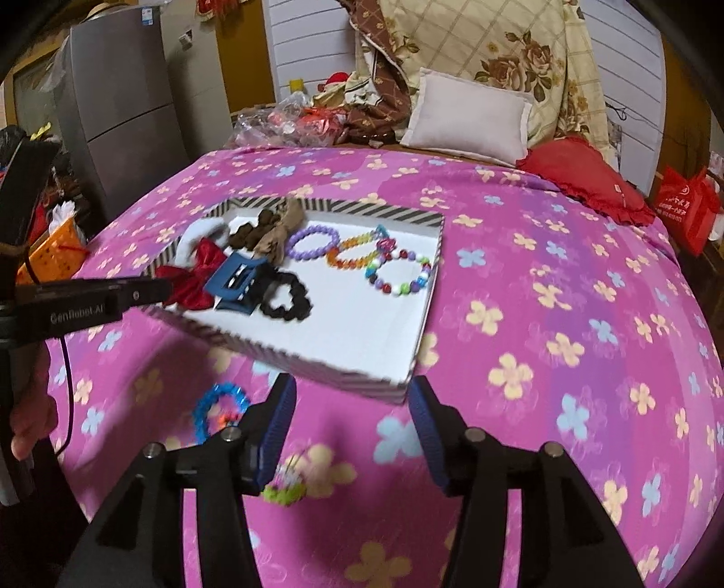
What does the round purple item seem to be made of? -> It seems to be made of small beads strung together.
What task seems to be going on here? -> Sorting bracelets and hair accessories
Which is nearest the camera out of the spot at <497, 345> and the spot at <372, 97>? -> The spot at <497, 345>
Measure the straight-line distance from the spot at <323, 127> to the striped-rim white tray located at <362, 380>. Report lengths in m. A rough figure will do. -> 0.92 m
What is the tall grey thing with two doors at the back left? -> It looks like a refrigerator.
